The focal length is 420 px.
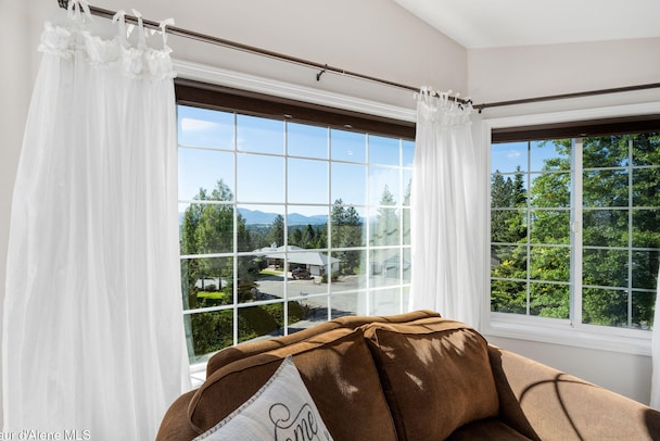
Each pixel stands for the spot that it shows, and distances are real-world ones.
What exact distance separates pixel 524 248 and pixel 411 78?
5.05ft

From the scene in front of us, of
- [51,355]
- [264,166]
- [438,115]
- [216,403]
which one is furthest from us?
[438,115]

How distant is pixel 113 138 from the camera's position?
160 cm

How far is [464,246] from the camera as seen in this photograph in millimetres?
2980

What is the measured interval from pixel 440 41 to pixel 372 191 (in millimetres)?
1254

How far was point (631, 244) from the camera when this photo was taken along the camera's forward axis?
2837mm

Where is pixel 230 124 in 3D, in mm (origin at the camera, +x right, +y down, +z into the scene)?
(-515, -497, 2154)

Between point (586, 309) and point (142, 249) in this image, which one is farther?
point (586, 309)

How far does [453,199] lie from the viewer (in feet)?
9.56

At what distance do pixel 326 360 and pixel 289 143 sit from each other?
134 centimetres

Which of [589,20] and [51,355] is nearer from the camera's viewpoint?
[51,355]

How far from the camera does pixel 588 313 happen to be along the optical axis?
2.97m

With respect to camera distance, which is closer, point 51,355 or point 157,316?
point 51,355

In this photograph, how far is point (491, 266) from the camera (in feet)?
10.8

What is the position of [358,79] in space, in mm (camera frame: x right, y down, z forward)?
(177, -866, 2575)

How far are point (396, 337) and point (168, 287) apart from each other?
0.96m

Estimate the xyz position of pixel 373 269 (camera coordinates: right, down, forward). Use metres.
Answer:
(0.30, 0.33, 2.81)

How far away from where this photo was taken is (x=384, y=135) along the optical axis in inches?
111

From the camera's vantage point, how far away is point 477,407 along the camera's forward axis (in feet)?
5.58

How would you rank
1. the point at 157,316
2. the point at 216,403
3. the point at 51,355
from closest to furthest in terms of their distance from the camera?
the point at 216,403, the point at 51,355, the point at 157,316

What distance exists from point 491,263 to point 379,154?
129cm

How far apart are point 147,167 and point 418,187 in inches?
69.7

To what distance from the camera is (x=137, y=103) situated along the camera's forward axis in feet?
5.47
